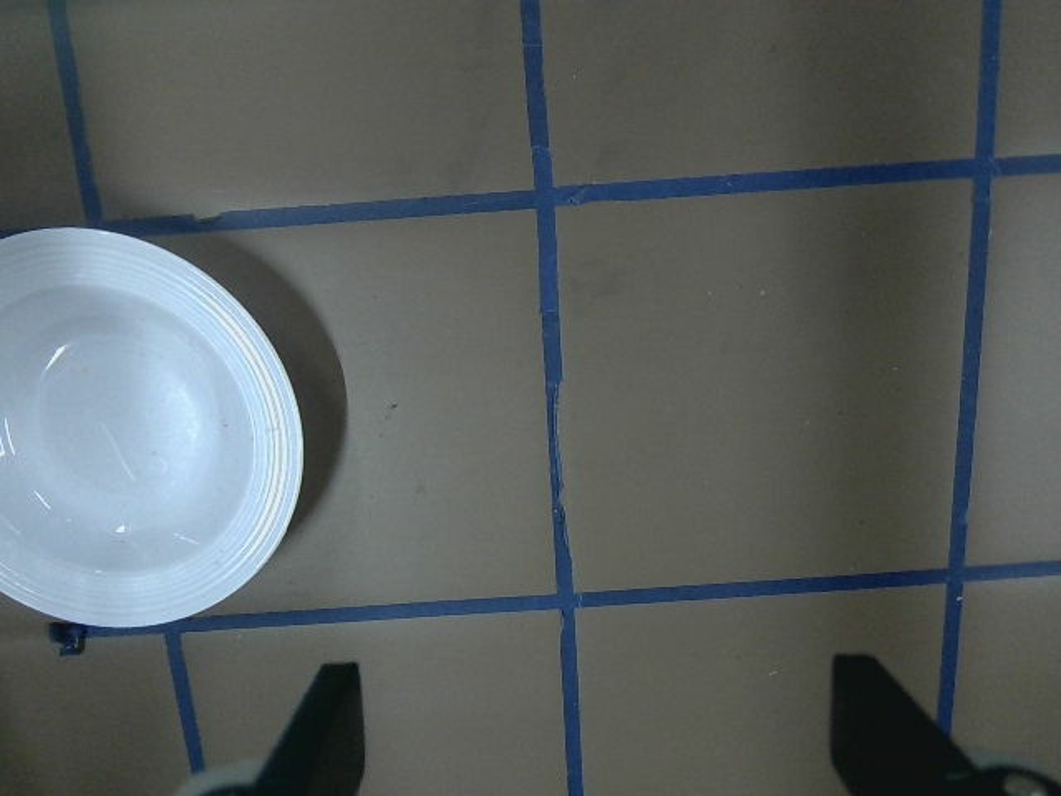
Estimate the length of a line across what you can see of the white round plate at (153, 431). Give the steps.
Physical size ≈ 21.5 cm
Edges: (150, 244), (150, 624)
Size in the image = 624 - 244 = 380 px
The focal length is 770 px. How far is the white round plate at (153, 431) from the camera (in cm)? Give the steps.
Depth = focal length × physical size / size in the image = 770 × 21.5 / 380 = 43.6 cm
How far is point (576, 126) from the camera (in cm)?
40.6
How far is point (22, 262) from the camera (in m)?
0.389
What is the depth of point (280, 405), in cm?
40.9
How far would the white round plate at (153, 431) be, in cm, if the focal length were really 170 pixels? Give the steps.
Depth = focal length × physical size / size in the image = 170 × 21.5 / 380 = 9.6 cm
